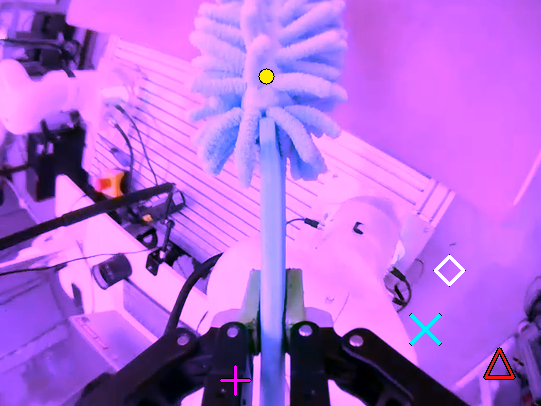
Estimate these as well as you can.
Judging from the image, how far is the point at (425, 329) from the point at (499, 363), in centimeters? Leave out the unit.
56.3
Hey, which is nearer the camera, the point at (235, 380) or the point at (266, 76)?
point at (235, 380)
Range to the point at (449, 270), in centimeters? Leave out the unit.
124.9
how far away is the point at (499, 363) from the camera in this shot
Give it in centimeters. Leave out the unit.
120.2
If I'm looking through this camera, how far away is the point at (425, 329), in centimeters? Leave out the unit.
136.8
